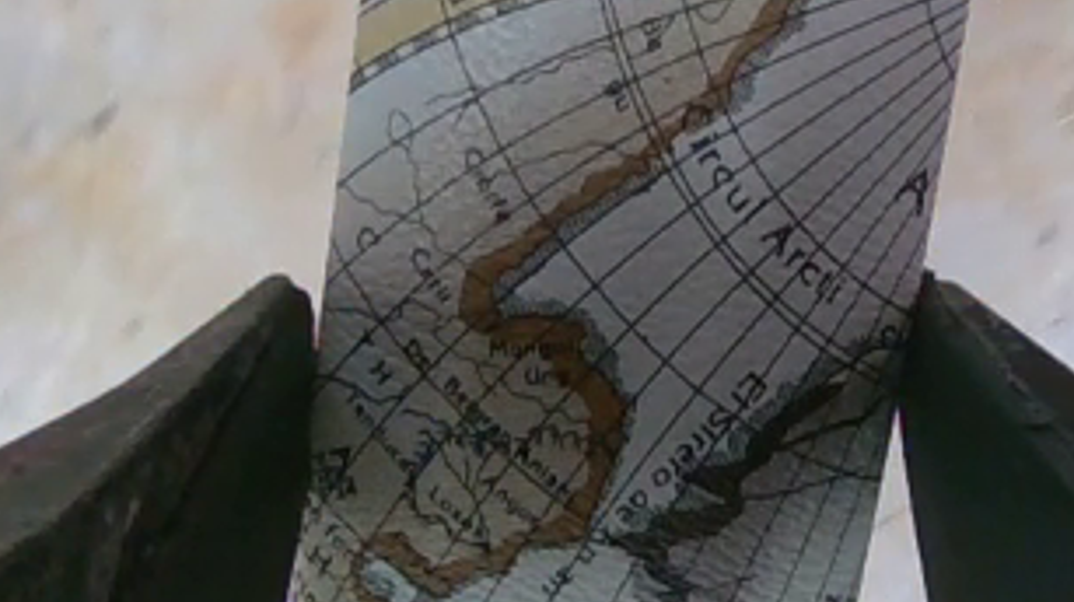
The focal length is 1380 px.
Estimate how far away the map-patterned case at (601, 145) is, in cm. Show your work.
Real size ≈ 5.7 cm
Endpoints: (346, 107), (931, 195)
Size in the image = √((931 - 346)² + (195 - 107)²) = 592 px
Distance from the camera = focal length × real size / size in the image = 1380 × 5.7 / 592 = 13.3 cm
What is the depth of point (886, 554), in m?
0.24
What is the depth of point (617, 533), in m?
0.13
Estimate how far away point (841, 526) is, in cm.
13.6
